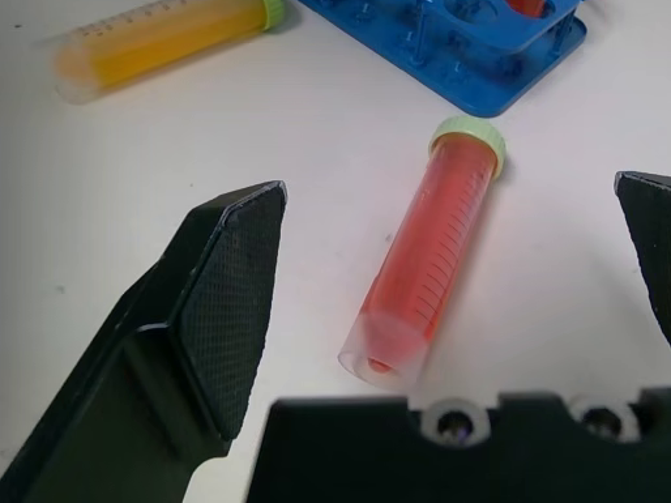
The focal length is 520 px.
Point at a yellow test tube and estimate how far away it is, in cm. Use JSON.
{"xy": [98, 58], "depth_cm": 23.0}
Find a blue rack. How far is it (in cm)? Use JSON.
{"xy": [437, 16], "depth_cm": 26.2}
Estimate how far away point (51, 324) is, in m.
0.17
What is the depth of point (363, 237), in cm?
21.8
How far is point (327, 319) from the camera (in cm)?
19.2
